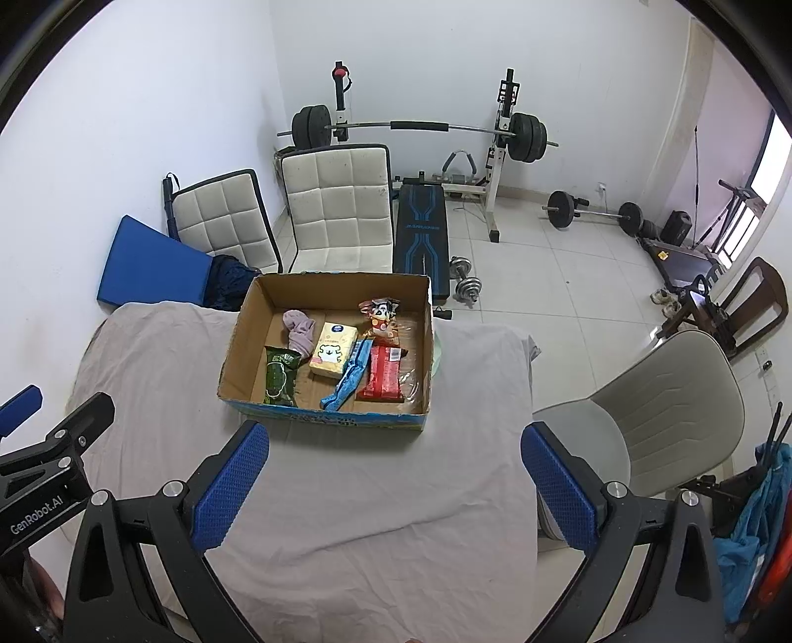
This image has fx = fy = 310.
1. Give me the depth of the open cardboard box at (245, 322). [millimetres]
518 millimetres.
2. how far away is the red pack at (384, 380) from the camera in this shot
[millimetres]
511 millimetres.
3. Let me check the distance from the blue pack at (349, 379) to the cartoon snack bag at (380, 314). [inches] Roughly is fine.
5 inches.
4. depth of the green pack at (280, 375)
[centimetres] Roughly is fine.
50 centimetres.
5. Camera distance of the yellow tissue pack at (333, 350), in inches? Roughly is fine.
21 inches.
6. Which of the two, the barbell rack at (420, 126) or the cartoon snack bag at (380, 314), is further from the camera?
The barbell rack.
